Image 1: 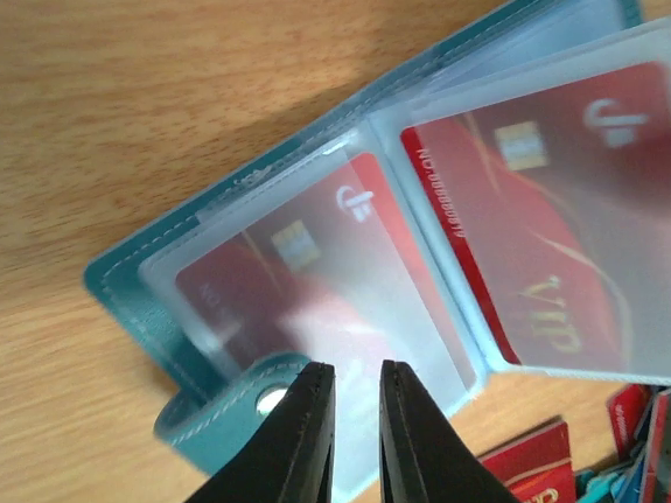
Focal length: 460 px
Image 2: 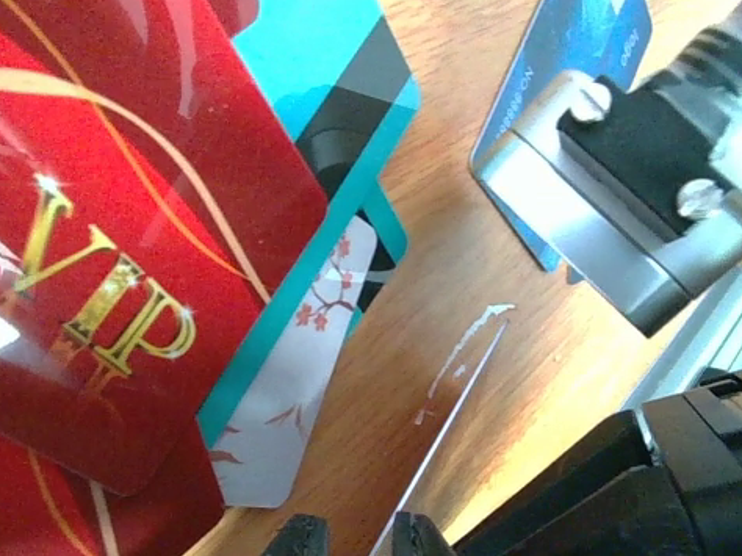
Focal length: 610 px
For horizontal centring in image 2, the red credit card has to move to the right.
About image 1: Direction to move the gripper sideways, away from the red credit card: left.
